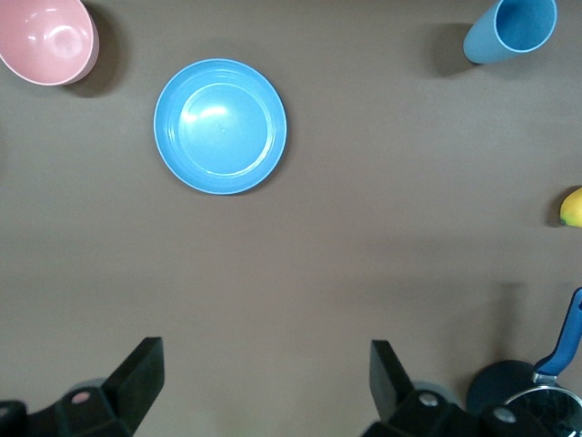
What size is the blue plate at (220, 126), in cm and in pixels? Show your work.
Real size ≈ 20.0 cm
Edge pixels: (220, 59), (220, 194)
Apparent size = 194 - 59 = 135 px
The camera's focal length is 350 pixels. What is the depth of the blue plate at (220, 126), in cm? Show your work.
Distance from the camera = focal length × real size / apparent size = 350 × 20.0 / 135 = 51.9 cm
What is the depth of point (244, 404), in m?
0.64
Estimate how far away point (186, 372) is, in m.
0.62
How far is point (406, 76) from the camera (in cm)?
54.2
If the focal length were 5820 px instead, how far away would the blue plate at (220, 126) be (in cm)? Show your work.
Distance from the camera = focal length × real size / apparent size = 5820 × 20.0 / 135 = 862.2 cm
